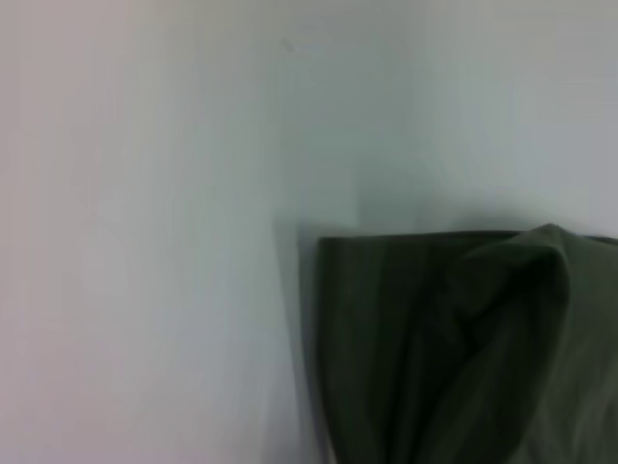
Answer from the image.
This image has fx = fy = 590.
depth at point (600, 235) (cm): 32
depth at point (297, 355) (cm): 20
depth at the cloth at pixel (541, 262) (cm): 23
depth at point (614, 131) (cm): 34
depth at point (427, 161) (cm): 24
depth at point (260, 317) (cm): 19
